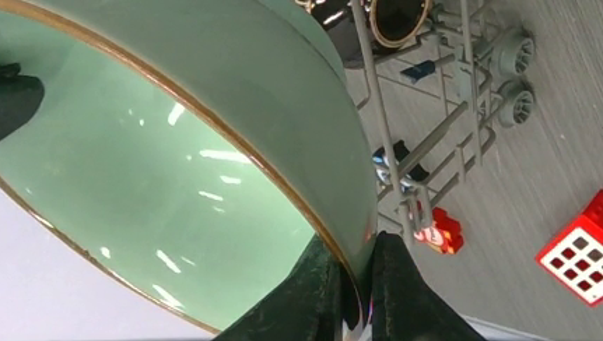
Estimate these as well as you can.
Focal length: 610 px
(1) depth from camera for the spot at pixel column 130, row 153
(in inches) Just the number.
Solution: 7.6
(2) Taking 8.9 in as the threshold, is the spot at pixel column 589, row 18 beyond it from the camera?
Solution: yes
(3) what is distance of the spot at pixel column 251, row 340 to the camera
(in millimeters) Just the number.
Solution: 79
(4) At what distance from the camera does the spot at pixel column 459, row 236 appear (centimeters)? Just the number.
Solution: 64.1
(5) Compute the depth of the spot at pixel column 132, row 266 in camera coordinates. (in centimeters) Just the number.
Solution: 19.8
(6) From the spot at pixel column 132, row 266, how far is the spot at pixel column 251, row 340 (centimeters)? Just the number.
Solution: 12.8
